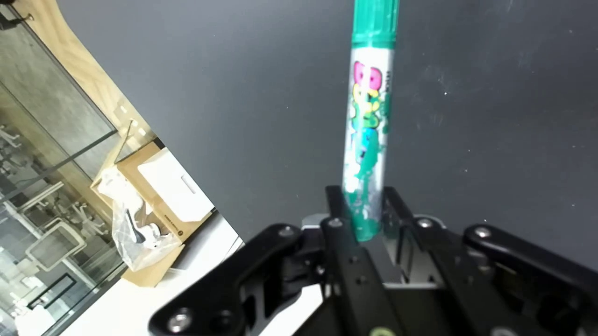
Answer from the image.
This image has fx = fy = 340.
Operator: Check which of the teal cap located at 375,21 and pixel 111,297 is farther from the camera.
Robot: pixel 111,297
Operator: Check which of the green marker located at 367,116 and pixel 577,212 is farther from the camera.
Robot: pixel 577,212
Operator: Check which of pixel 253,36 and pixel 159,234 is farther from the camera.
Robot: pixel 159,234
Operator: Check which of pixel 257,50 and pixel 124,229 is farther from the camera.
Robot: pixel 124,229
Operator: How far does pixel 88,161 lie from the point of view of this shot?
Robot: roughly 4.208 m
